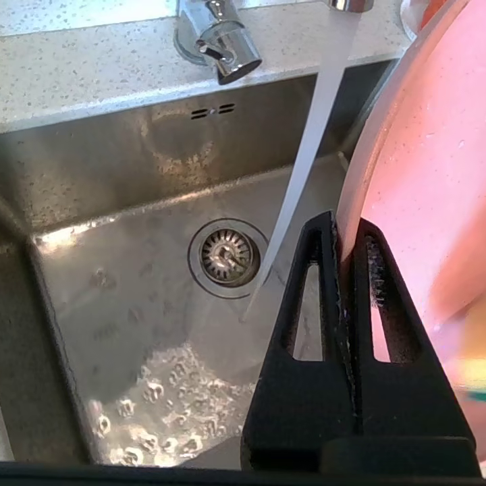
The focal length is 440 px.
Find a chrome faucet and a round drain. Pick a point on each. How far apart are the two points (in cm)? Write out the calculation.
Chrome faucet: pixel (212, 36), depth ≈ 38.9 cm
Round drain: pixel (227, 244), depth ≈ 63.4 cm
Offset in the image plane ≈ 18.4 cm
Depth offset = 63.4 - 38.9 = 24.5 cm
Distance = √(offset in the image plane² + depth offset²) = √(18.4² + 24.5²) = 30.6 cm
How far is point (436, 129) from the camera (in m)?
0.147
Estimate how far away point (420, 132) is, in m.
0.143
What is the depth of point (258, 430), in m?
0.074
